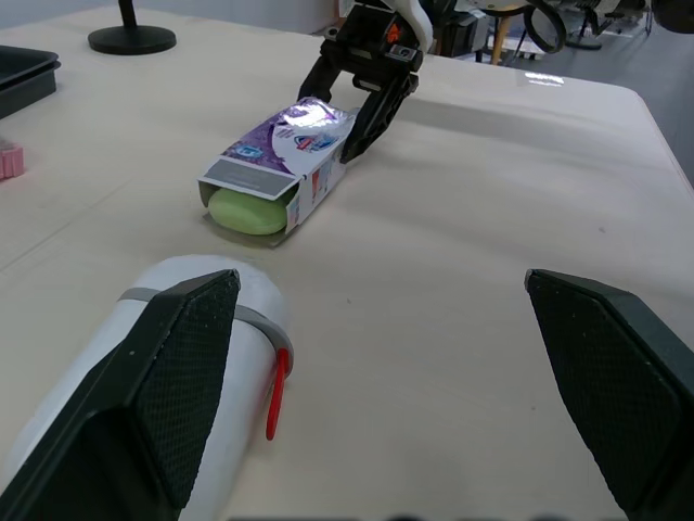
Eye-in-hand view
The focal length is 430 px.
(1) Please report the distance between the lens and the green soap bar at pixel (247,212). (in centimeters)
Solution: 23.8 centimeters
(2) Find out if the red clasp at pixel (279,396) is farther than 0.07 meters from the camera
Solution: Yep
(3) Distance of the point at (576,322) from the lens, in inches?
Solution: 3.2 inches
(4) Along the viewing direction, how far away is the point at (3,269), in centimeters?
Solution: 21.7 centimeters
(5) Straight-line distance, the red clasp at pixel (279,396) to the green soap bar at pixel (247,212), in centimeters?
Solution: 11.6 centimeters
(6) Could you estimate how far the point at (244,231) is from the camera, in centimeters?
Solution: 24.7 centimeters
